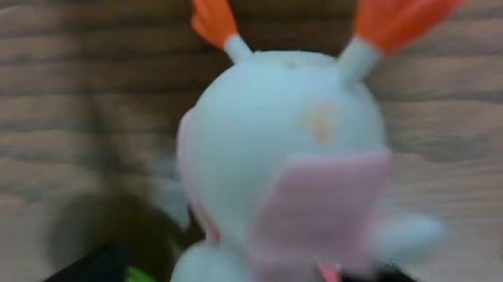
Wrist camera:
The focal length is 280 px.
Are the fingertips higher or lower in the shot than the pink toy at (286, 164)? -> lower
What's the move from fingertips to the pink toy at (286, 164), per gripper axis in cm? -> 1.2 right, 4.7 up and 2.2 back
